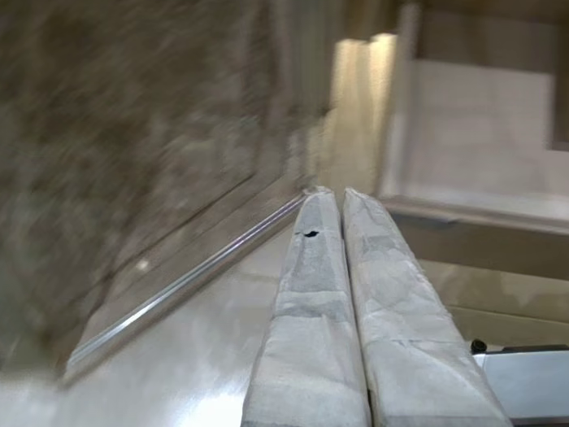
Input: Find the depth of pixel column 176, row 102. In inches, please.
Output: 43.1 in.
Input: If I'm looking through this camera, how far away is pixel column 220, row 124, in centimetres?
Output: 108.0 cm.
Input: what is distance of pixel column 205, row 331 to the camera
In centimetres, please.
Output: 97.7 cm.
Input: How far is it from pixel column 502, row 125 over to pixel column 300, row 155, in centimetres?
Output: 38.1 cm.
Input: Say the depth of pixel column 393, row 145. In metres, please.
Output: 0.661 m.
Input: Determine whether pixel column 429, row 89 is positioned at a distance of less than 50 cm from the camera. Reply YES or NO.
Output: NO.
